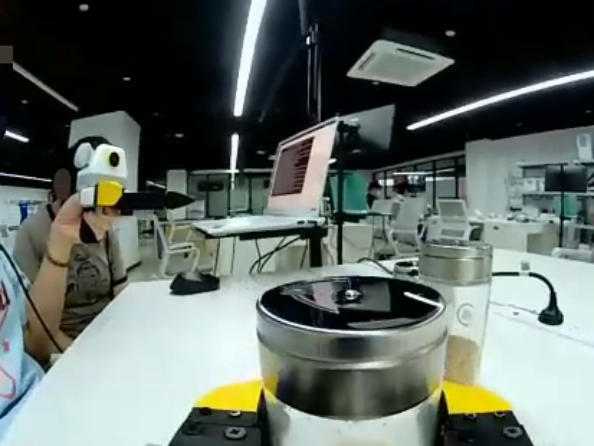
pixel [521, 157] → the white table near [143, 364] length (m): 5.61
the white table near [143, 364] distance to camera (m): 0.26
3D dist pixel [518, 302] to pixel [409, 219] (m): 2.75
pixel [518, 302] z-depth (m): 0.37
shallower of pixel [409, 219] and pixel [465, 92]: pixel [409, 219]
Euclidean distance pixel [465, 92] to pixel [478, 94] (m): 0.20
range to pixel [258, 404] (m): 0.09
